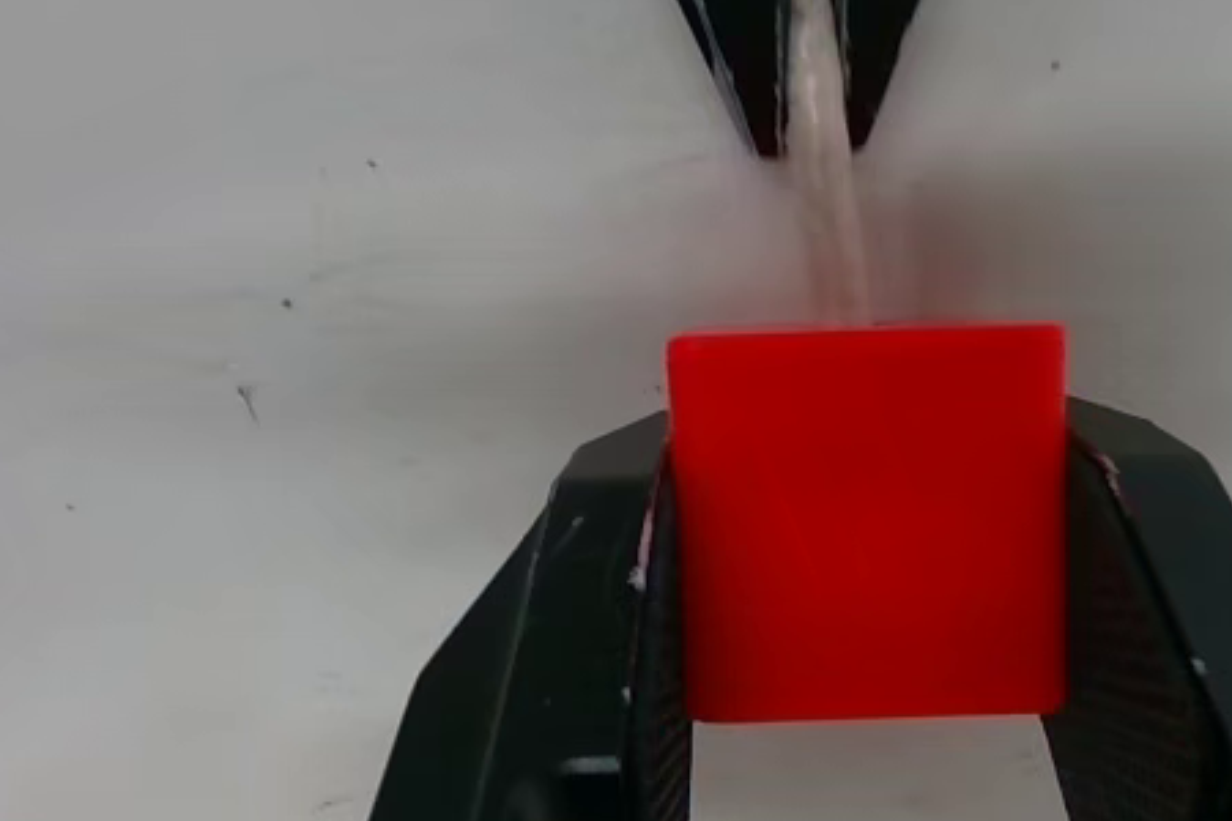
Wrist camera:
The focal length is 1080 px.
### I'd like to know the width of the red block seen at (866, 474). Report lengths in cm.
2.8 centimetres

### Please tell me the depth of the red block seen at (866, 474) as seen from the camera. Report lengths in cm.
7.8 centimetres

